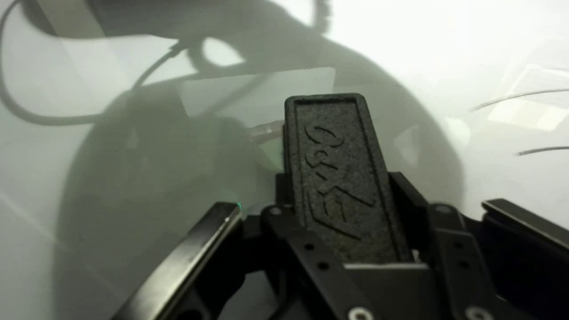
Prompt: Give the depth of the dark eraser near 335,146 relative to the camera.
Response: 16.9 centimeters

Prompt: For this image, determine the depth of point 200,262.
Response: 9.3 centimeters

Prompt: Is the separation between point 326,122 and the camera under 40 centimeters? Return a boolean.
Response: True

Prompt: Say the depth of point 144,292.
Response: 8.2 centimeters

